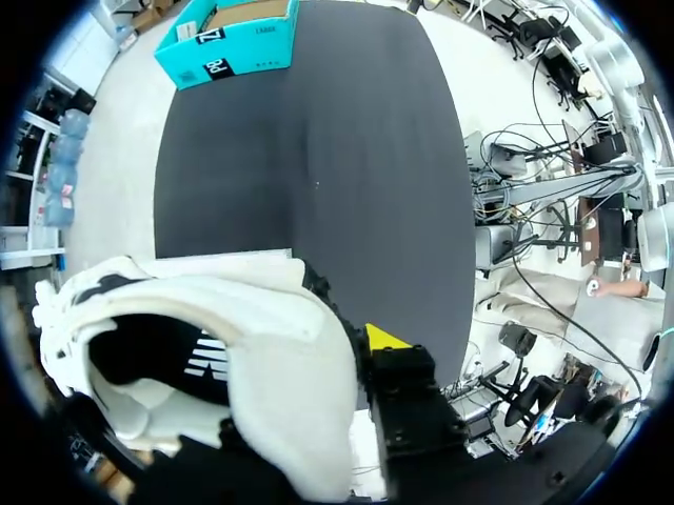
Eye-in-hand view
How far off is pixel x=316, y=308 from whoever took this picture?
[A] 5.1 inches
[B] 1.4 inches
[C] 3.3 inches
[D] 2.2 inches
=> [C] 3.3 inches
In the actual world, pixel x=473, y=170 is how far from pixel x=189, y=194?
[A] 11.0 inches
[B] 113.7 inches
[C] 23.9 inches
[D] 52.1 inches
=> [D] 52.1 inches
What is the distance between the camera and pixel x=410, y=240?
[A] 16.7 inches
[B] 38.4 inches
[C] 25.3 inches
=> [A] 16.7 inches
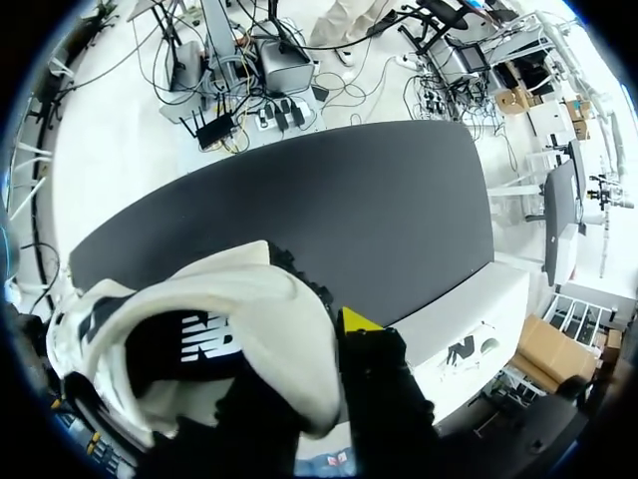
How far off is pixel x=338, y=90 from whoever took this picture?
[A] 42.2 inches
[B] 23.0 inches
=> [A] 42.2 inches
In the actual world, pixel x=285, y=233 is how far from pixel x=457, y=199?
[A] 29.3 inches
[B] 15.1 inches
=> [B] 15.1 inches
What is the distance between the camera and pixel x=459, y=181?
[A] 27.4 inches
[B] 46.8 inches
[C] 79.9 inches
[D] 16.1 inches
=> [D] 16.1 inches
